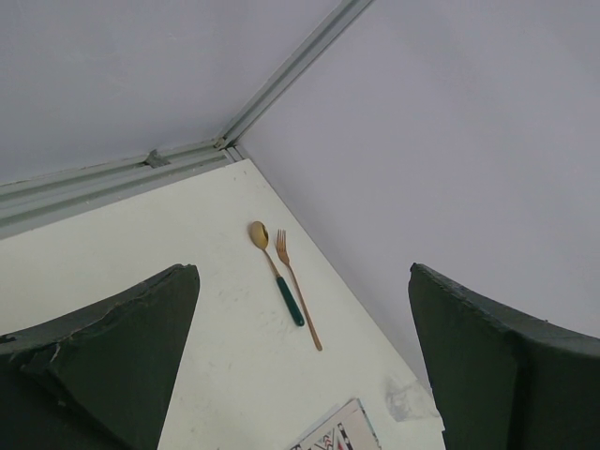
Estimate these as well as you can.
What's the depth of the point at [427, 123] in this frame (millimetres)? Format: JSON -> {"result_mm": 618}
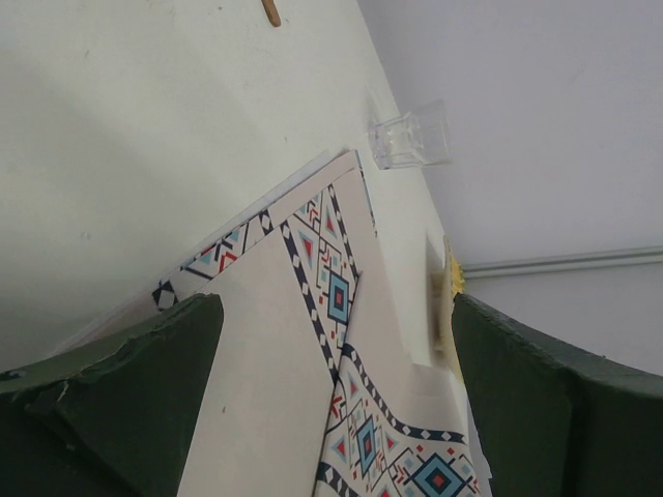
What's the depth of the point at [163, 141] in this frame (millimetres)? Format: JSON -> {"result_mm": 146}
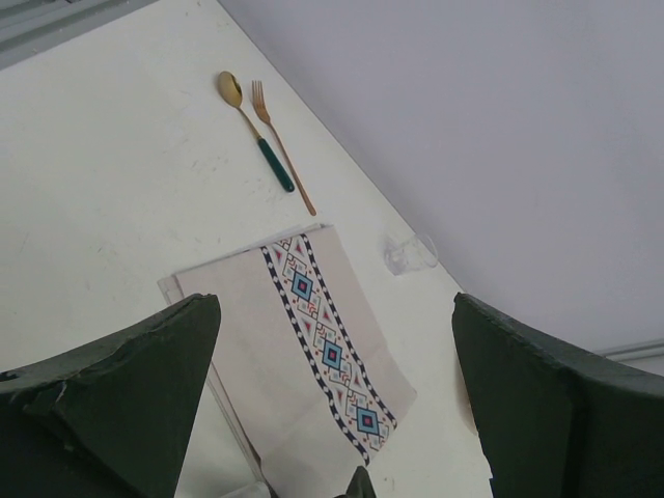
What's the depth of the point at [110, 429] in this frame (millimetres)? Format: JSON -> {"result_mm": 81}
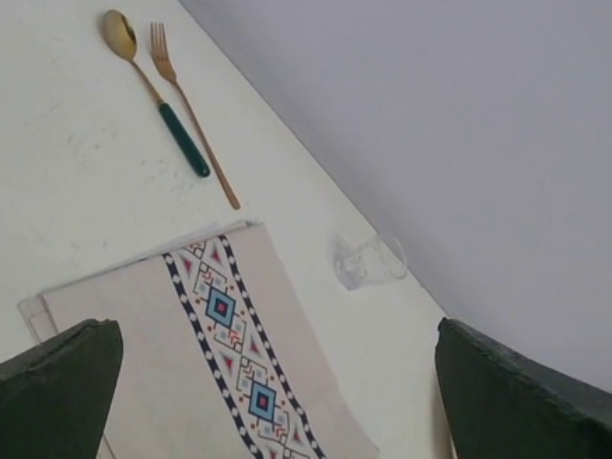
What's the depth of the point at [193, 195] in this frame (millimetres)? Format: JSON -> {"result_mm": 549}
